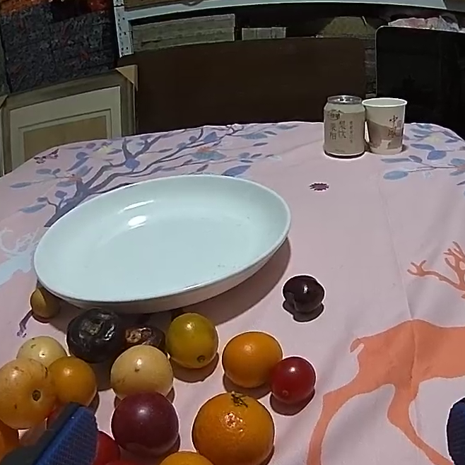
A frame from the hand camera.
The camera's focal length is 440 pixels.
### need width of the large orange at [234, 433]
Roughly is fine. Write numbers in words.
Forty-four millimetres

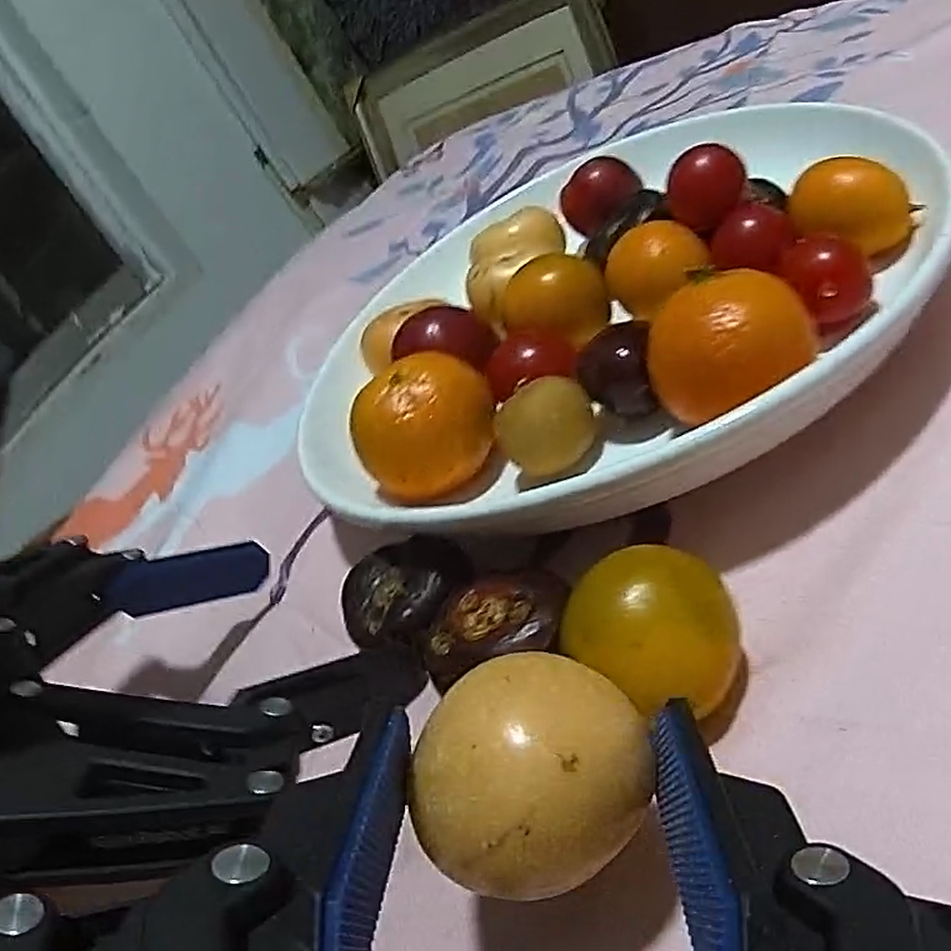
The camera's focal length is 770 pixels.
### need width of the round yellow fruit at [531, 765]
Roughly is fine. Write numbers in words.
Thirty-five millimetres

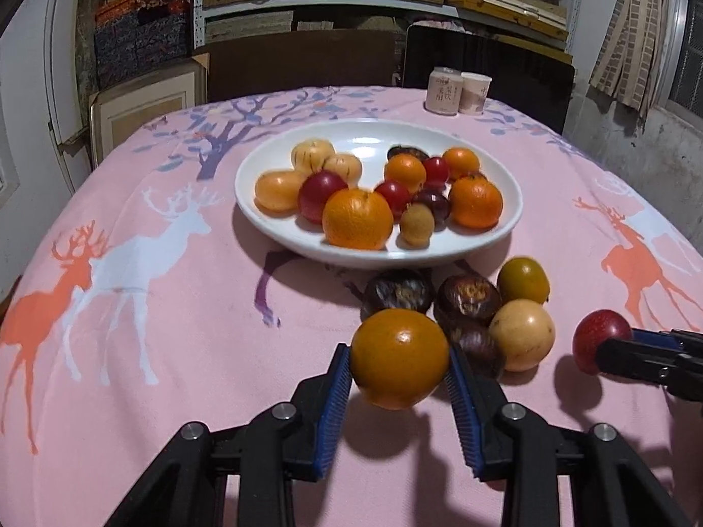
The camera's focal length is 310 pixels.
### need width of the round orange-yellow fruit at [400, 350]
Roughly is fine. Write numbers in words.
Thirty-six millimetres

